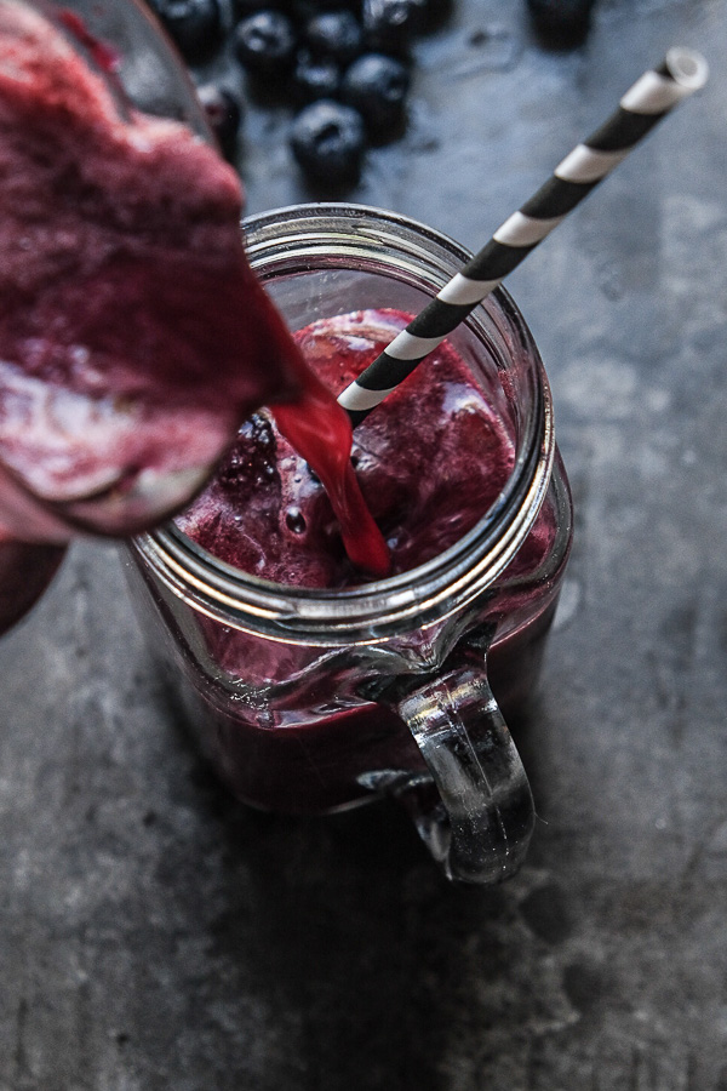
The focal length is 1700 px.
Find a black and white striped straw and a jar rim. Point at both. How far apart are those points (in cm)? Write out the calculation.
Black and white striped straw: pixel (531, 224), depth ≈ 25.6 cm
Jar rim: pixel (419, 581), depth ≈ 27.8 cm
Gap in the image plane ≈ 5.6 cm
Depth gap = 27.8 − 25.6 = 2.2 cm
Distance = √(gap in the image plane² + depth gap²) = √(5.6² + 2.2²) = 6.0 cm
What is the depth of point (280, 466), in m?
0.316
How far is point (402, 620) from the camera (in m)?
0.282
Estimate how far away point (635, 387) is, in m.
0.410
